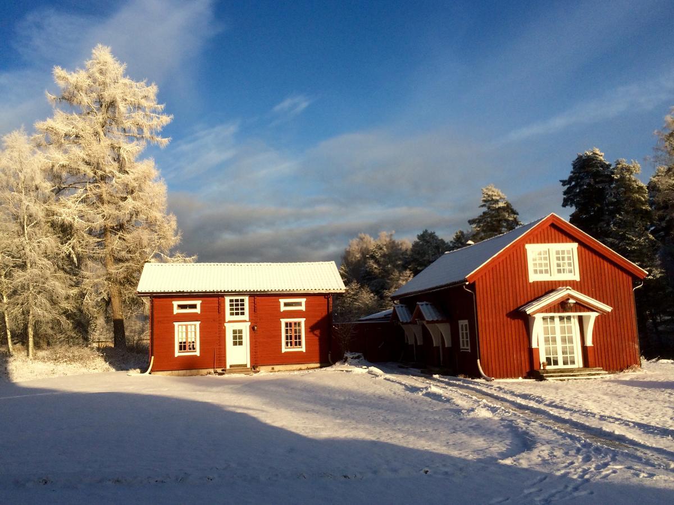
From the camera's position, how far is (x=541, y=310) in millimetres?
20812

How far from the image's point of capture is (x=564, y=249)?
22.2 m

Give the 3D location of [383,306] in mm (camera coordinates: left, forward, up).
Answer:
(-4138, 47375, -4840)

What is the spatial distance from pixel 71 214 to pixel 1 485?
84.2 ft

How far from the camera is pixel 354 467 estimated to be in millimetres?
8602

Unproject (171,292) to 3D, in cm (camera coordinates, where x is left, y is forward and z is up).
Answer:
(819, 2628, -196)

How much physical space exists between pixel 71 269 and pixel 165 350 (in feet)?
37.1

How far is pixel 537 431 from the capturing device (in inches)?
439

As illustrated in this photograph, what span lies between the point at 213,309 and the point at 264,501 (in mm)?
20505

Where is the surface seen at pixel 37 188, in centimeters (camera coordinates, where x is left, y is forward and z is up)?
(1790, 3175, 385)

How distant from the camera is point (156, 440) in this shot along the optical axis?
10.7m

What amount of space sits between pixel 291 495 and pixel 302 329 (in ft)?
68.1

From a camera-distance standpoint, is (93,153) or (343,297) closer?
(93,153)

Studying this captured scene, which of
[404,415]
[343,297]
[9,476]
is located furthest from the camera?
[343,297]

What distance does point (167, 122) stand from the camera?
34.2 m

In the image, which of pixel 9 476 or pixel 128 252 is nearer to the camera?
pixel 9 476

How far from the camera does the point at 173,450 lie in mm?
9836

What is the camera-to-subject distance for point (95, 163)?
3186cm

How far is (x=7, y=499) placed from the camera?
23.3ft

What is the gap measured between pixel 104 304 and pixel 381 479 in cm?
3008

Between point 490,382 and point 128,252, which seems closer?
point 490,382

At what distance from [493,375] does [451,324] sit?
3.43 metres

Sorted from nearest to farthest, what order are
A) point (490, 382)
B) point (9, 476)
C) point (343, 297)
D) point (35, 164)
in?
point (9, 476) → point (490, 382) → point (35, 164) → point (343, 297)
